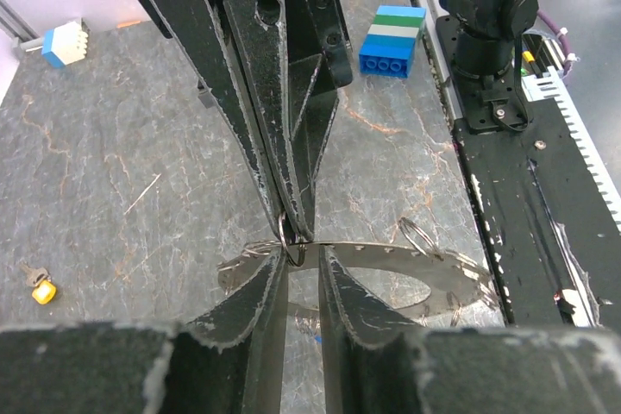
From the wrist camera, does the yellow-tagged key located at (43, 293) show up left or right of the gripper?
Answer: left
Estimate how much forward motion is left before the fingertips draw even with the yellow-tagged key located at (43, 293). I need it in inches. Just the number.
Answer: 4.6
